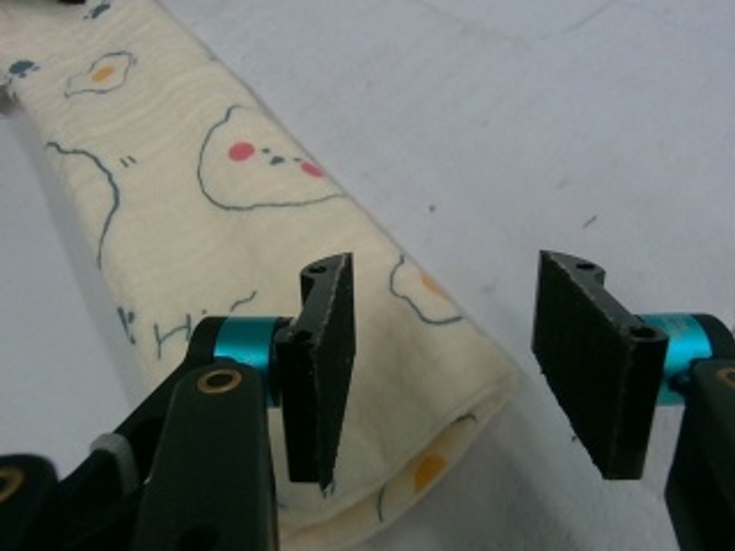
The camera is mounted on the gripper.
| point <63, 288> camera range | 177 millimetres. |
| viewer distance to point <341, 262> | 91 millimetres. |
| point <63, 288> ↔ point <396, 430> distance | 139 millimetres. |
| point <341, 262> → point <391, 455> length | 41 millimetres. |
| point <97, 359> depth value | 157 millimetres. |
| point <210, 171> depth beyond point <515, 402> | 44 millimetres. |
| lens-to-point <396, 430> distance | 97 millimetres. |
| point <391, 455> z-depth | 100 millimetres. |
